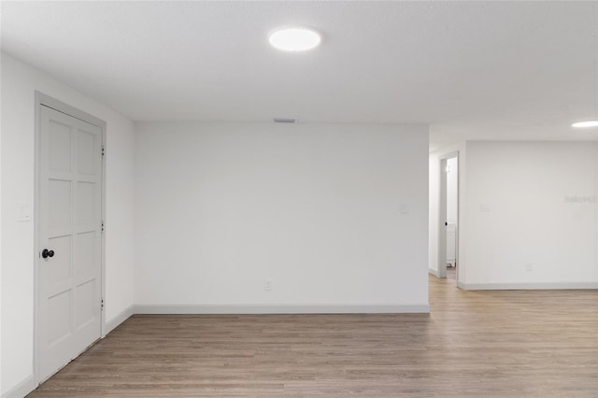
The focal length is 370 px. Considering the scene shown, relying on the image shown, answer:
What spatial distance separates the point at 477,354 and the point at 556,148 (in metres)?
4.30

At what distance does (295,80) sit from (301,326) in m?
2.66

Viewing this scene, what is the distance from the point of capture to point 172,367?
10.2 ft

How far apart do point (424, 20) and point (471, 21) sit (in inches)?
9.8

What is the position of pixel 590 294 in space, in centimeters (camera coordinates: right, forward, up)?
(444, 564, -146)

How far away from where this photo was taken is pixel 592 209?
19.9 ft

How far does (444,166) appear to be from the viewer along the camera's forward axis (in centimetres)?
680

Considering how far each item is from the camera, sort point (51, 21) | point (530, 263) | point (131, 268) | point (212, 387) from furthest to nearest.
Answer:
1. point (530, 263)
2. point (131, 268)
3. point (212, 387)
4. point (51, 21)

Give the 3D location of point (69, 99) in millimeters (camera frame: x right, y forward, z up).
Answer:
(-1942, 3137, 843)

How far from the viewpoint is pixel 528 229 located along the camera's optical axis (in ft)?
19.7

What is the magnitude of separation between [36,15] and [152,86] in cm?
123

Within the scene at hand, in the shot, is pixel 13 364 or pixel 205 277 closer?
pixel 13 364

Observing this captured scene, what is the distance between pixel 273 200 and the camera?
185 inches

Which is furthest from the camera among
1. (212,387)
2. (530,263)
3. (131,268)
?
(530,263)

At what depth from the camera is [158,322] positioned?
14.0 ft

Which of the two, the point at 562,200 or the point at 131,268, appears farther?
the point at 562,200

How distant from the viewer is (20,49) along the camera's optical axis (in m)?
2.33

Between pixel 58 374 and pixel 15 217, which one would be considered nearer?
pixel 15 217

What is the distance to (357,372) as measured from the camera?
119 inches

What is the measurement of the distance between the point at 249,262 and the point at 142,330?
1400 millimetres

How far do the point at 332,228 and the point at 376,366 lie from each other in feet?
6.26

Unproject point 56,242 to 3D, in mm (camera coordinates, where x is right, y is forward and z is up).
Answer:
(-1936, 2957, -347)

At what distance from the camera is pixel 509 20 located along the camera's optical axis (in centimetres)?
193
